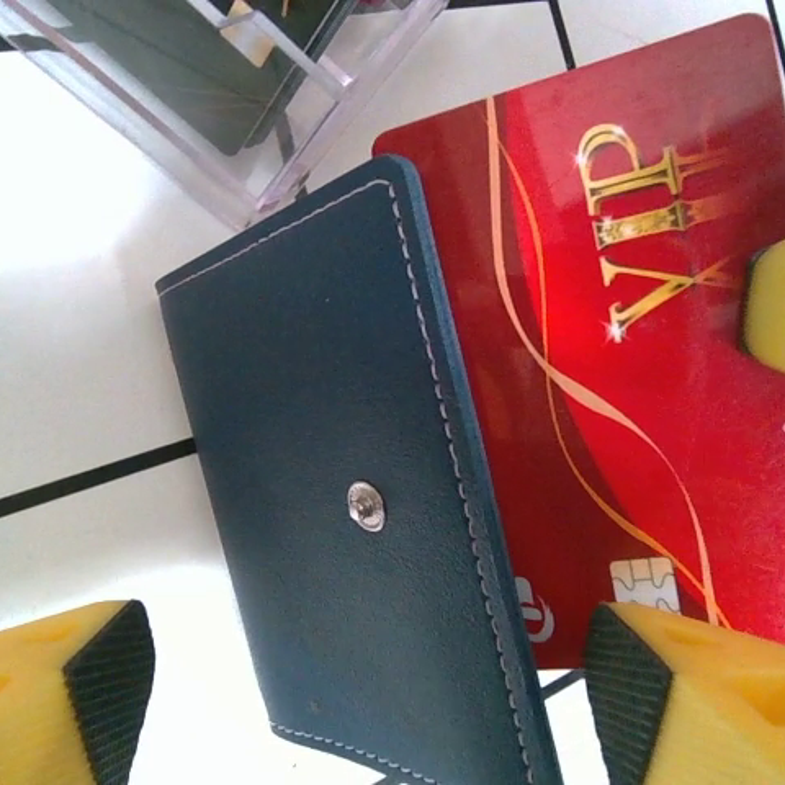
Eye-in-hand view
**Question:** Compute the distance between the fingertips and the red card at pixel (625, 327).
**Answer:** approx. 56 mm

